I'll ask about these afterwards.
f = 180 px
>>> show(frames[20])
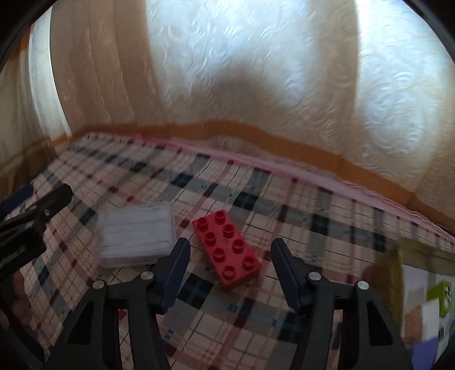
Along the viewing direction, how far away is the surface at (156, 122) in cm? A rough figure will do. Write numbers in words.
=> Twenty-seven centimetres.
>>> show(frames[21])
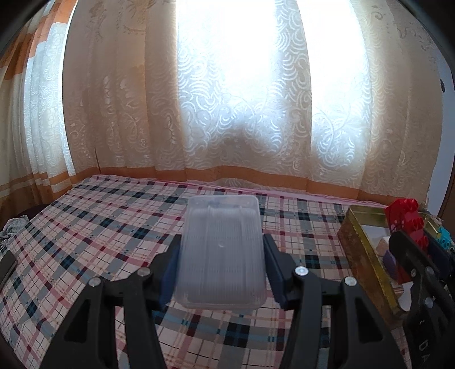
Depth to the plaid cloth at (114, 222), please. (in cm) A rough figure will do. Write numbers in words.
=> Twenty-six centimetres.
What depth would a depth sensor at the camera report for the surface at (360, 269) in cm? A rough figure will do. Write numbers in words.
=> Fifteen centimetres.
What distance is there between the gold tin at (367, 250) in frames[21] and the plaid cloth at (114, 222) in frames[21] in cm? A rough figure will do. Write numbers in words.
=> Thirty-eight centimetres.
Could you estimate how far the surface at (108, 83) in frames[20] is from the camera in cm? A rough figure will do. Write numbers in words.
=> Twenty-four centimetres.
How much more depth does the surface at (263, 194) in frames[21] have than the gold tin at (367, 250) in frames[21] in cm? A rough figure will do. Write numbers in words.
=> Twenty centimetres.
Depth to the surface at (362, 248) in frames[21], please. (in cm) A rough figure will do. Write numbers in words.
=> Sixteen centimetres.
